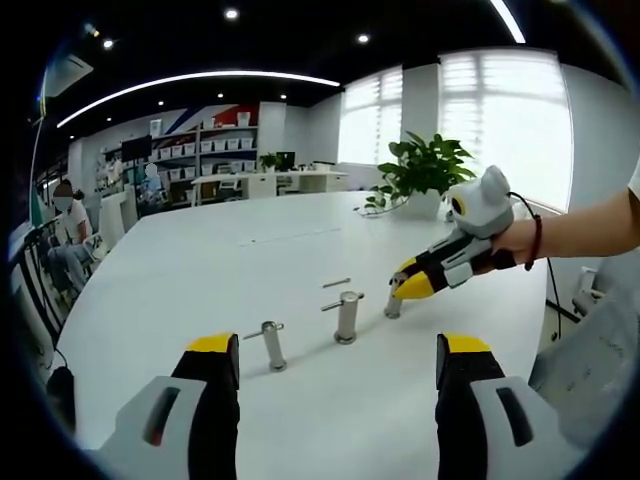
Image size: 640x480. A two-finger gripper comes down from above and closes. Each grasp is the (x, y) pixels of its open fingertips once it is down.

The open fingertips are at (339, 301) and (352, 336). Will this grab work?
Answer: Yes

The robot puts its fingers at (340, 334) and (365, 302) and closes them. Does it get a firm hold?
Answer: Yes

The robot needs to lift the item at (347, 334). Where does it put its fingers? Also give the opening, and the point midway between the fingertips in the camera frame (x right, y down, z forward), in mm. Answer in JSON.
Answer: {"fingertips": [[323, 321], [374, 312]], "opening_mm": 62, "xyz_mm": [19, 83, 229]}

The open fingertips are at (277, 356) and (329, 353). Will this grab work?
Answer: No

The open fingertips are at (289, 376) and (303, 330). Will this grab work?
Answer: No

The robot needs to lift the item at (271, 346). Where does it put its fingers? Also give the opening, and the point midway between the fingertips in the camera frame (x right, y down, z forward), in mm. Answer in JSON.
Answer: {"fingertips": [[264, 363], [283, 333]], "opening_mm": 43, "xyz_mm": [-57, 100, 180]}

